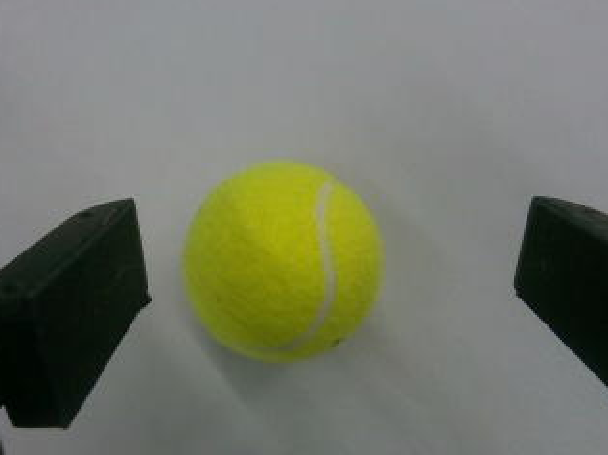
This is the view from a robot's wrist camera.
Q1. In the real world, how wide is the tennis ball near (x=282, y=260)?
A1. around 0.061 metres

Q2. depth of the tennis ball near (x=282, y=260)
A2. around 0.113 metres

